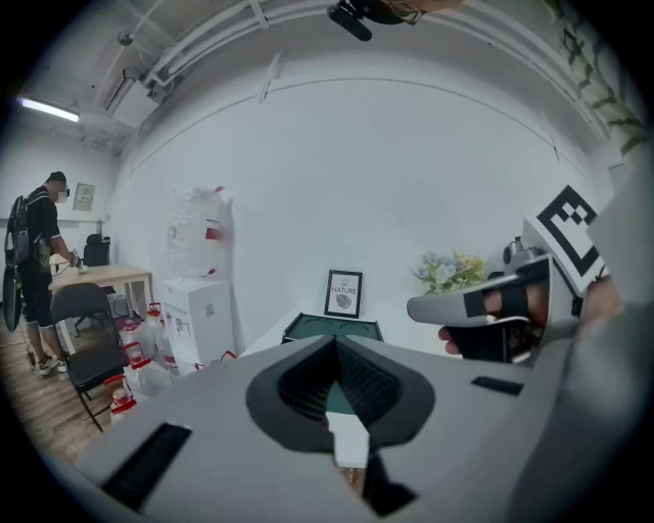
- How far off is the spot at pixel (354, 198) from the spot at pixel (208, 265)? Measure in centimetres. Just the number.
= 80.9
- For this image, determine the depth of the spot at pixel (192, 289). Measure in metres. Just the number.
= 0.558
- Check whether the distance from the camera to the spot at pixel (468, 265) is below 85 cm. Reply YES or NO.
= YES
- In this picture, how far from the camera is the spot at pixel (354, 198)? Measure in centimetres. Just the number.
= 67.9
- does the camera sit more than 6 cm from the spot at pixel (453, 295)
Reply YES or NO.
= YES
